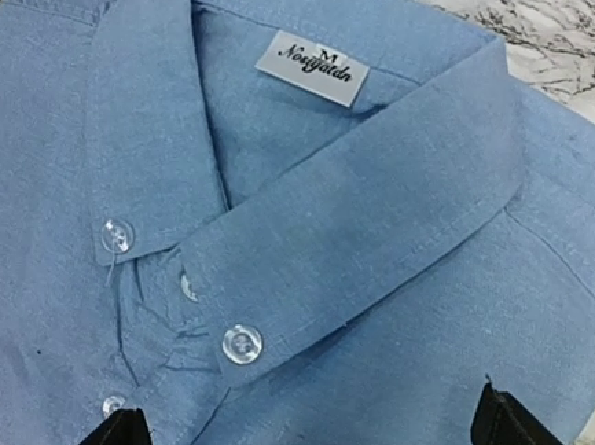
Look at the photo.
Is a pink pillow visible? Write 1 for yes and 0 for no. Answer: 0
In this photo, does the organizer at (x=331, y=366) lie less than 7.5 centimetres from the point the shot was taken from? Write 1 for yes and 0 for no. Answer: I can't spot any organizer.
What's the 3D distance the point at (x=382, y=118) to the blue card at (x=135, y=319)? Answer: I can't find the blue card in this picture.
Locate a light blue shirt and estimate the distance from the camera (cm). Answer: (x=322, y=243), 13.6 centimetres
